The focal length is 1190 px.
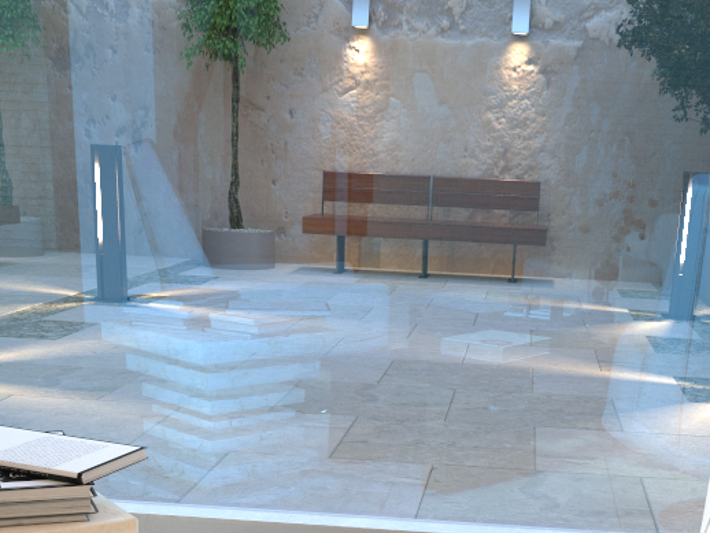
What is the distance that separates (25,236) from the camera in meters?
2.64

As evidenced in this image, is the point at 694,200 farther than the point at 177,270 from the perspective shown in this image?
No

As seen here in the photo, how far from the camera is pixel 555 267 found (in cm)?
249

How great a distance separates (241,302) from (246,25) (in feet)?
1.74

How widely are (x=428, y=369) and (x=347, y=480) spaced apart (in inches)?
11.9

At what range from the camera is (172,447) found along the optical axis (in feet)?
8.65

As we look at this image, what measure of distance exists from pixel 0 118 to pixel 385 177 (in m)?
0.79

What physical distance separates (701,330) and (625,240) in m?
0.24

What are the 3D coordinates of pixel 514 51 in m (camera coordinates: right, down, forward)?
(0.31, -0.40, 2.47)

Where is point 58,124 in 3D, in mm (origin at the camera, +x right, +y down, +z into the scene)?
(-594, -270, 2609)

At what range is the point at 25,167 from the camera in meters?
2.63

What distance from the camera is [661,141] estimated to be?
2439 mm

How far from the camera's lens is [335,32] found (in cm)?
251

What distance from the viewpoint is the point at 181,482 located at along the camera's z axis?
8.67ft

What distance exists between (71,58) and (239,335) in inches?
24.4

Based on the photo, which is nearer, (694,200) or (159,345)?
(694,200)

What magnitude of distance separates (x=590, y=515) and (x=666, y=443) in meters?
0.23

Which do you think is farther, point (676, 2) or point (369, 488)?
point (369, 488)

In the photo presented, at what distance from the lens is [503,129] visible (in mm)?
2481

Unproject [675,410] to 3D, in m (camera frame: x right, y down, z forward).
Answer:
(0.67, 0.29, 2.47)

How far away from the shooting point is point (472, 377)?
253 centimetres
